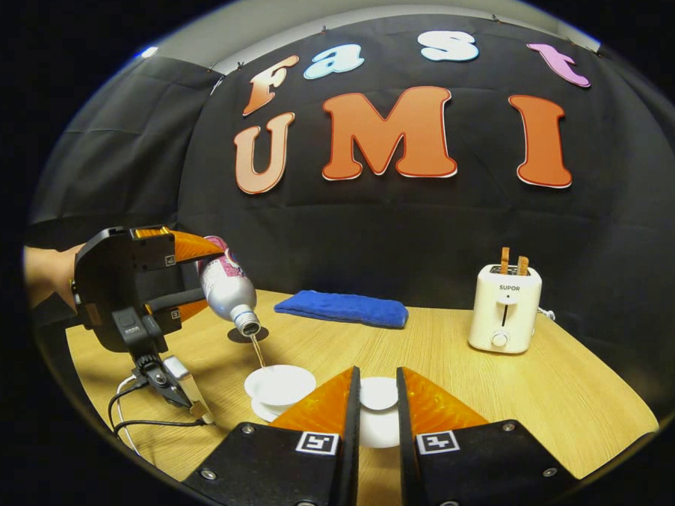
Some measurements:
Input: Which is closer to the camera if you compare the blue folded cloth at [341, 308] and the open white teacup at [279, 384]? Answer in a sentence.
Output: Comparing the blue folded cloth at [341, 308] and the open white teacup at [279, 384], the smaller distance from the camera belongs to the open white teacup.
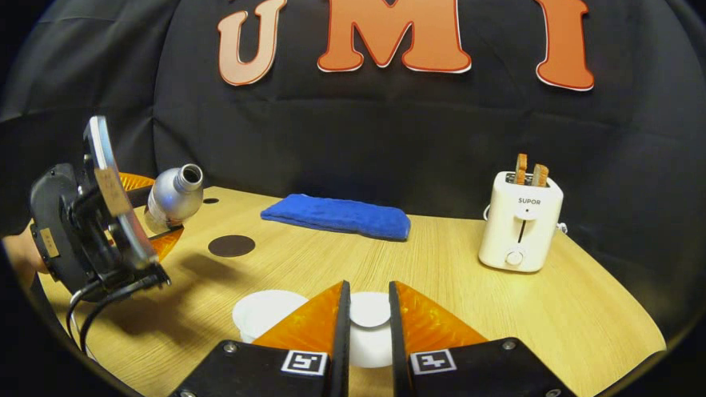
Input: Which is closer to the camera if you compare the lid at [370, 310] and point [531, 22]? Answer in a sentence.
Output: Comparing the lid at [370, 310] and point [531, 22], the smaller distance from the camera belongs to the lid at [370, 310].
